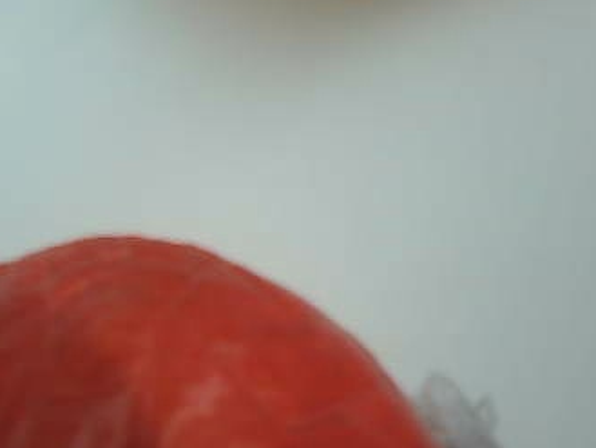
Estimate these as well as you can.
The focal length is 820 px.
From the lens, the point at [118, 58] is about 0.174 m away.
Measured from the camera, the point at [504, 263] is 0.195 m away.
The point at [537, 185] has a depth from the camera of 0.201 m.
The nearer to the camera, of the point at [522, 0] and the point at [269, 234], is the point at [269, 234].
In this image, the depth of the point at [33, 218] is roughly 0.163 m.
